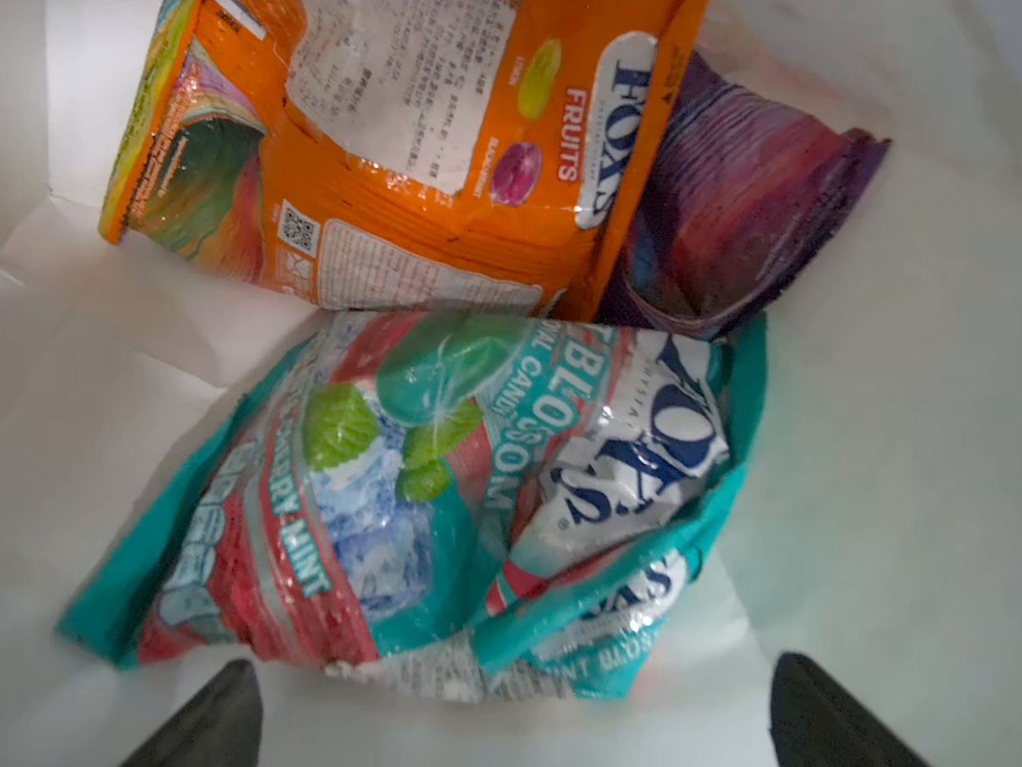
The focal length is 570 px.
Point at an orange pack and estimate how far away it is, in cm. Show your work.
Location: (408, 93)
Opposite edges: (161, 13), (650, 163)
Span in pixels = √((650 - 161)² + (163 - 13)²) = 511 px
True span ≈ 15.0 cm
Distance from the camera = focal length · true span / span in pixels = 570 · 15.0 / 511 = 16.7 cm
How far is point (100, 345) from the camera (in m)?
0.17
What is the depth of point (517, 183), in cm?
16.0
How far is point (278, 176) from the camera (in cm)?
16.7
